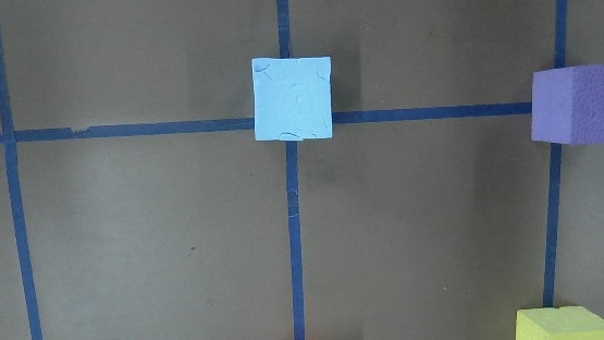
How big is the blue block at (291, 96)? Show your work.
Actual size ≈ 6.0 cm
Opposite edges: (291, 58), (292, 140)
Apparent size = √((292 - 291)² + (140 - 58)²) = 82 px
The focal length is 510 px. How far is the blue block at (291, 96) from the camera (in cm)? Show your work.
Depth = focal length · actual size / apparent size = 510 · 6.0 / 82 = 37.3 cm
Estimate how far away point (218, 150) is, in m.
0.446
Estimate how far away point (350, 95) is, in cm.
44.0
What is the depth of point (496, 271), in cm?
47.2
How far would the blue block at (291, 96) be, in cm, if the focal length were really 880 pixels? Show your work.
Depth = focal length · actual size / apparent size = 880 · 6.0 / 82 = 64.4 cm
